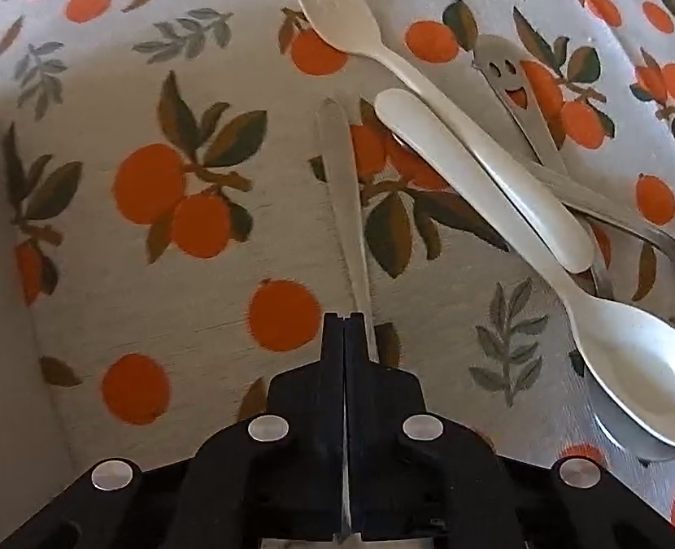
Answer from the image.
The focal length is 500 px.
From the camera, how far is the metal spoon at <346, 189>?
6.1 in
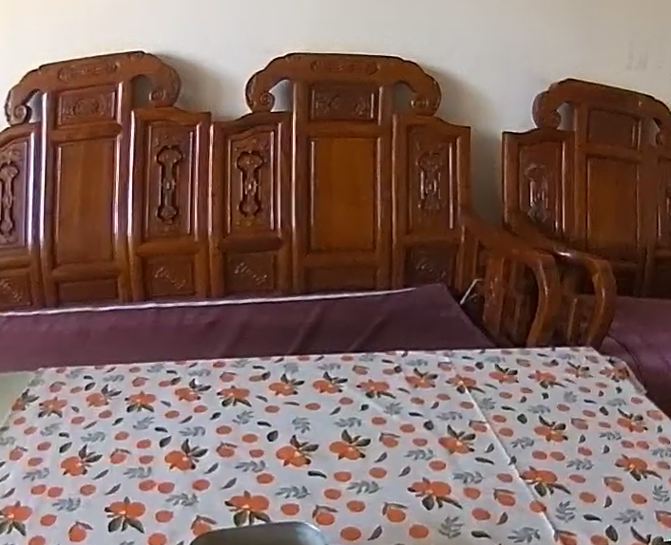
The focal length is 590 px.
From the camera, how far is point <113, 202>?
60.2 in
